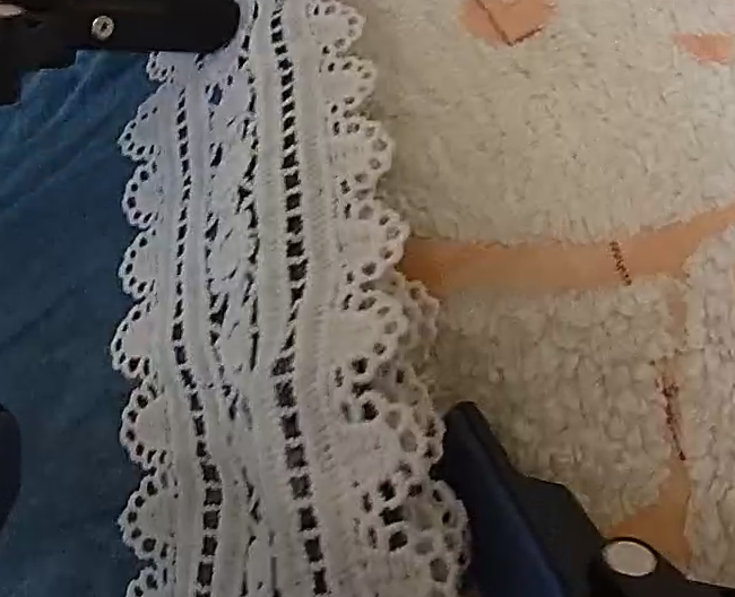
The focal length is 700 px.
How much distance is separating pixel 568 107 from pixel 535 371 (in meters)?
0.06

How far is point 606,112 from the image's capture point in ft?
0.43

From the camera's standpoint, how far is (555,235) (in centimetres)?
12.4

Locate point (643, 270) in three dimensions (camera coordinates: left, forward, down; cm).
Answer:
(-4.9, 11.5, -0.4)

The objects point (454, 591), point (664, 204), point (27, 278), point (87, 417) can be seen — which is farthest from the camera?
point (27, 278)

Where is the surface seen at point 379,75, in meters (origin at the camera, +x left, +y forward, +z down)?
(-0.004, 0.161, -0.053)

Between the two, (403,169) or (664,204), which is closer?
(664,204)

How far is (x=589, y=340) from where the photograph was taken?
0.11 metres

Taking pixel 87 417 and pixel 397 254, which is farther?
pixel 87 417

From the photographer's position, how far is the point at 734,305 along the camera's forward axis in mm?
107

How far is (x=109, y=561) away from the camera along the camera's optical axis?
12.4 centimetres

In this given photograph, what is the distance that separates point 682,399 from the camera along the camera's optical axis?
10.5cm

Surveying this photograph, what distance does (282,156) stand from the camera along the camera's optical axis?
0.435 feet

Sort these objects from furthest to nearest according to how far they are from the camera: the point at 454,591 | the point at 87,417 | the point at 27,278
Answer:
the point at 27,278 > the point at 87,417 > the point at 454,591

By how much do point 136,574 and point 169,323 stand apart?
5.1cm

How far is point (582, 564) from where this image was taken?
0.263ft

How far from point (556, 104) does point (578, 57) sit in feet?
0.05

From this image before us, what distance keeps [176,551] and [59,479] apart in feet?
0.13

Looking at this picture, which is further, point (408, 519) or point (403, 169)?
point (403, 169)

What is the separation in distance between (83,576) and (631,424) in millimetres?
106

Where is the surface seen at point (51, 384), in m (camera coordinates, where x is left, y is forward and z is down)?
(0.072, 0.149, 0.021)

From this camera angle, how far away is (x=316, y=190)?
0.412 feet

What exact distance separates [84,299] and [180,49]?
6.4 centimetres
